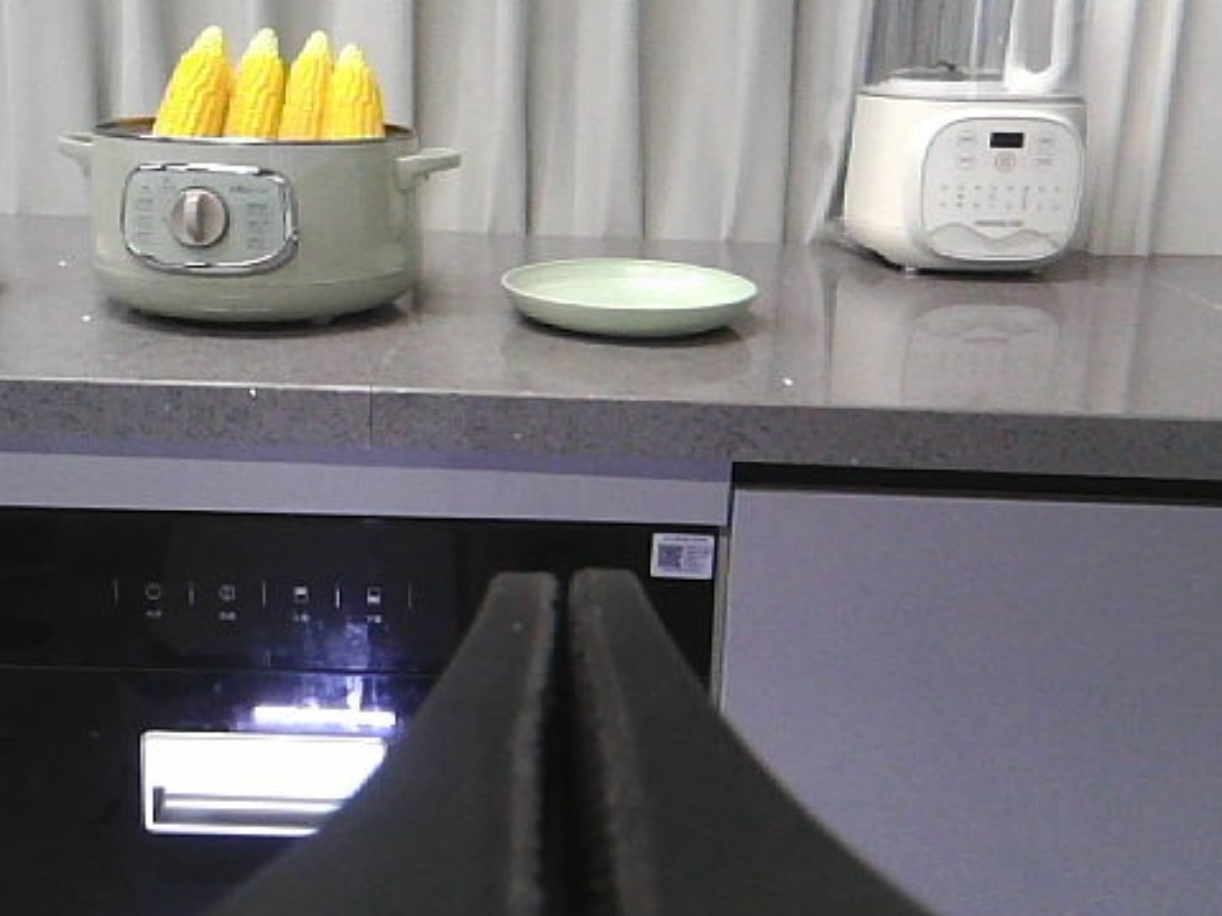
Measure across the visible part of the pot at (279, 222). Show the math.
True size ≈ 23.1 cm
Opposite edges: (92, 215), (419, 228)
Size in pixels = √((419 − 92)² + (228 − 215)²) = 327 px
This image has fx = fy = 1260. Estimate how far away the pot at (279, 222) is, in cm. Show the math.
Distance from the camera = focal length × true size / size in pixels = 1260 × 23.1 / 327 = 89.0 cm
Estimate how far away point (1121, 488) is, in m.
0.792
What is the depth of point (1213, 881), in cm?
85.5
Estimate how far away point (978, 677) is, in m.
0.821
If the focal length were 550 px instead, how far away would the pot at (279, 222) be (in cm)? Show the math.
Distance from the camera = focal length × true size / size in pixels = 550 × 23.1 / 327 = 38.9 cm
